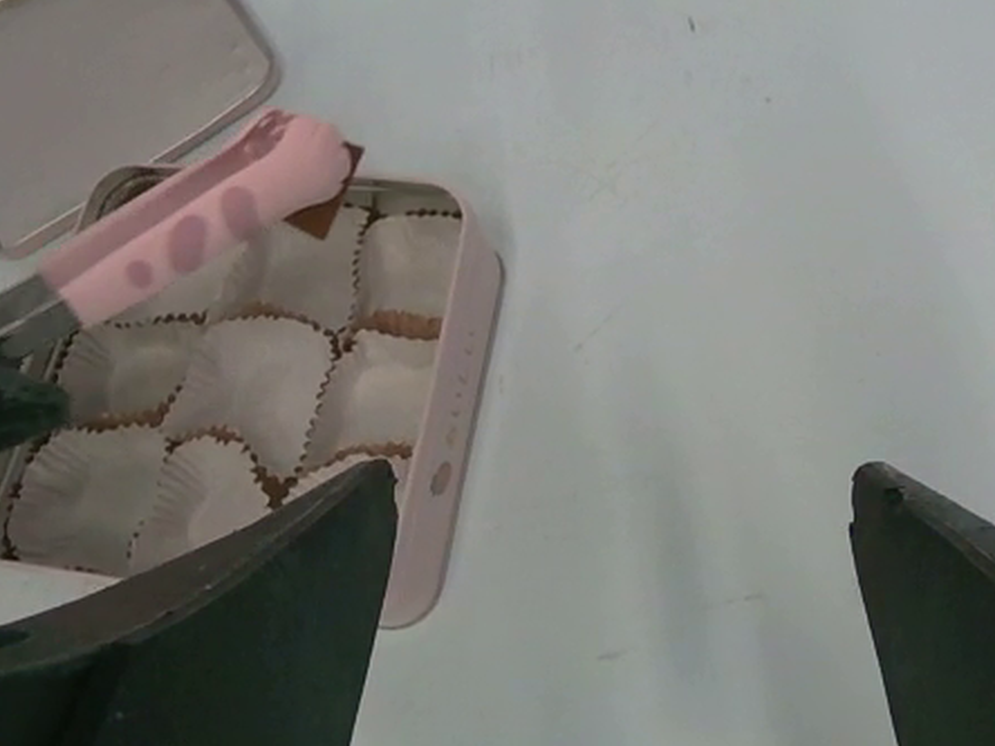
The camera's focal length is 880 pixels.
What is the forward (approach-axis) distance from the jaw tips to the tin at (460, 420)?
5.6 in
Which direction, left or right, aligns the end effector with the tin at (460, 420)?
left
